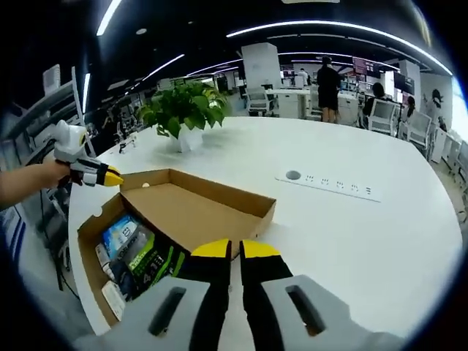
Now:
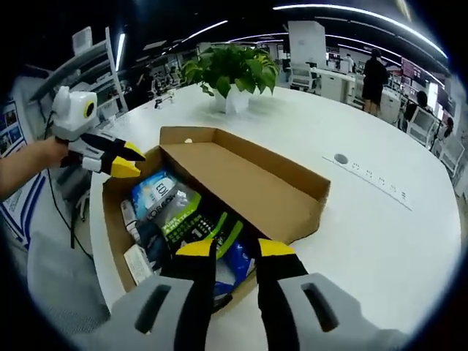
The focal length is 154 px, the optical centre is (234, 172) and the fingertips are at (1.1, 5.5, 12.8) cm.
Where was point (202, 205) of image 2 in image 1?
[156, 243]
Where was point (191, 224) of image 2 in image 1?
[150, 259]
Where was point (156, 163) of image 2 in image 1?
[119, 209]
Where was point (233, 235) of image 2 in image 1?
[179, 264]
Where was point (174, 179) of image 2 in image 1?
[136, 222]
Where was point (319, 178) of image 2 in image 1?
[264, 199]
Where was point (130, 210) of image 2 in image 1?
[104, 253]
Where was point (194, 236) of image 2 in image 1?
[152, 269]
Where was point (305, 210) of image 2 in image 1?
[249, 232]
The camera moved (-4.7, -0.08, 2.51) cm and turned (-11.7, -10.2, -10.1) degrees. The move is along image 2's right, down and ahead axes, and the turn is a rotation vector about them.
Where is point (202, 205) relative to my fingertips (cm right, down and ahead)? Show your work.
Match in image 1: (156, 243)
Lens distortion: too large to triangulate
Depth by eye ≈ 19.6 cm
Right of the camera ≈ -4.2 cm
Down from the camera ≈ 4.3 cm
Offset = (right, down, depth) − fingertips = (-4.2, 4.3, 19.6) − (1.1, 5.5, 12.8) = (-5.3, -1.2, 6.8) cm
Is that point where the fingertips would close? no
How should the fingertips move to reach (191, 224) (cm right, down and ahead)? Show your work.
Match in image 1: (150, 259)
Lens distortion: too large to triangulate
Depth by eye ≈ 17.7 cm
Right of the camera ≈ -5.2 cm
Down from the camera ≈ 6.4 cm
Offset = (right, down, depth) − fingertips = (-5.2, 6.4, 17.7) − (1.1, 5.5, 12.8) = (-6.3, 0.9, 4.9) cm
Is that point where the fingertips would close? no
